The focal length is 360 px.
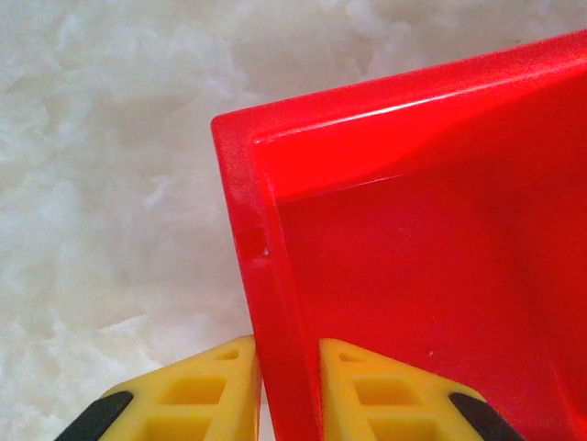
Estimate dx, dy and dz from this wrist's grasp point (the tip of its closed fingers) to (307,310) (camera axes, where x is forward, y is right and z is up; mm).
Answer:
(61, 8, -3)

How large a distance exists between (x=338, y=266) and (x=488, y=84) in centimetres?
8.9

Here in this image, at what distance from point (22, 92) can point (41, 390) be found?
14.9 centimetres

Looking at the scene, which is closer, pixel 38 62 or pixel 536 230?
pixel 536 230

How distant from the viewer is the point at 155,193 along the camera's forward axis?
174mm

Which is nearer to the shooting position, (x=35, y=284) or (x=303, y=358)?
(x=303, y=358)

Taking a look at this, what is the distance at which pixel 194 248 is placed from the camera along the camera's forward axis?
0.556 ft

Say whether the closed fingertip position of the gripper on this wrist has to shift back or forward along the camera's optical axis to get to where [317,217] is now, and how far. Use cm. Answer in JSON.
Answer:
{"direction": "forward", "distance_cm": 6.6}

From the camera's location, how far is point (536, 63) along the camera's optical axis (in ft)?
0.312

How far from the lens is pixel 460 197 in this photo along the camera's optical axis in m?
0.157

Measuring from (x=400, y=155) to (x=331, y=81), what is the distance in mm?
67

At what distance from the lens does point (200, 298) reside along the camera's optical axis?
6.53 inches

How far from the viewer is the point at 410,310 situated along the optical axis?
6.06 inches

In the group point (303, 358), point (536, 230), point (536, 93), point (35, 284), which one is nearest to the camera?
point (303, 358)

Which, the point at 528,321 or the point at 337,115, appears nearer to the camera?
the point at 337,115

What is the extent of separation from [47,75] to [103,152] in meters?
0.055

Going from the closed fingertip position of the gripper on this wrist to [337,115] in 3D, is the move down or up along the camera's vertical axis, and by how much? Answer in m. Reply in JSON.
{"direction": "up", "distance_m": 0.063}

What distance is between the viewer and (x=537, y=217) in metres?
0.148

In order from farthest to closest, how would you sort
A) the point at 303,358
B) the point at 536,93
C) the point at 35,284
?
the point at 35,284
the point at 536,93
the point at 303,358

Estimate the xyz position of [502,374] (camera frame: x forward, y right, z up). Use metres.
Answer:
(0.150, 0.090, -0.063)

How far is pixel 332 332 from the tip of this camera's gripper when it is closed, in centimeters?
6.4

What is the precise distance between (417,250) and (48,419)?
182 mm

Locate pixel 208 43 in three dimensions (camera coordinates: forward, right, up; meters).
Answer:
(0.185, -0.041, 0.093)

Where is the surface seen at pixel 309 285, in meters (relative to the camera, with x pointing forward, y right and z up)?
(0.156, 0.010, -0.027)

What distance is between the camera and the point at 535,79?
3.83 inches

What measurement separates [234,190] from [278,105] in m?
0.026

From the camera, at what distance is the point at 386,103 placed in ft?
0.312
